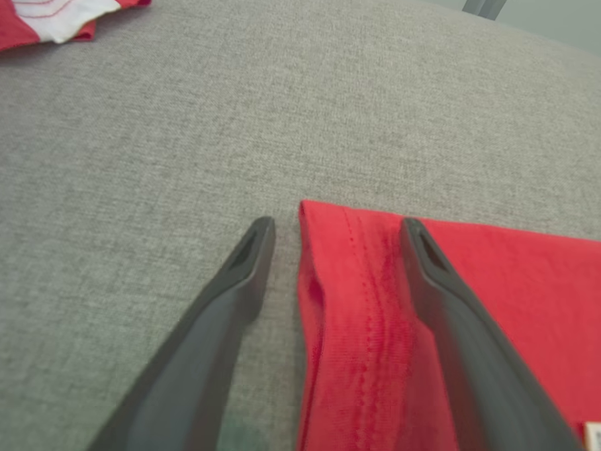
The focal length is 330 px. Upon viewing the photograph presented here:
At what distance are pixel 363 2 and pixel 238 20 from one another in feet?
0.287

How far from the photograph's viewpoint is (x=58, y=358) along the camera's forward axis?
0.081 m

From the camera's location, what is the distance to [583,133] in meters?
0.155

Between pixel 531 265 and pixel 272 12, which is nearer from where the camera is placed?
pixel 531 265

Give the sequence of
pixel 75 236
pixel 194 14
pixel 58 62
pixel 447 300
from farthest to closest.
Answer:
pixel 194 14
pixel 58 62
pixel 75 236
pixel 447 300

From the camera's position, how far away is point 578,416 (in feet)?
0.278

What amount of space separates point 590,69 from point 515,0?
1.400 ft

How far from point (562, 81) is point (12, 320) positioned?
0.278m

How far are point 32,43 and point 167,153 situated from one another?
74mm

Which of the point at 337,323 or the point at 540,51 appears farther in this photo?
the point at 540,51

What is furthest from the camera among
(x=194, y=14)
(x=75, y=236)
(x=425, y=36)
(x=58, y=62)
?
(x=425, y=36)

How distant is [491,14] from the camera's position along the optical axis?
50.9 cm

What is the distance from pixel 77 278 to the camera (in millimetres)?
90

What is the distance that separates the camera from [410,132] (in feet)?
0.443

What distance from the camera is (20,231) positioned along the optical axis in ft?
0.311

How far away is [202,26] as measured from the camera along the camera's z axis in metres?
0.156

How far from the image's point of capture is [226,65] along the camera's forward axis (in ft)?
0.465

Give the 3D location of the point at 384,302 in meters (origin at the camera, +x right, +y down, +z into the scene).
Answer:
(0.025, 0.023, 0.094)

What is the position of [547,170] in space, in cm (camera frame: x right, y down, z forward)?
(11.1, -2.5, 13.5)

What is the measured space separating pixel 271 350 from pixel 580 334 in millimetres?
100

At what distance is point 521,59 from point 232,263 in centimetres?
22.0

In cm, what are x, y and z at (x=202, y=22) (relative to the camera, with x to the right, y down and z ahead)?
(-4.8, -9.9, 15.7)

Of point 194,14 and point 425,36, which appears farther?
point 425,36
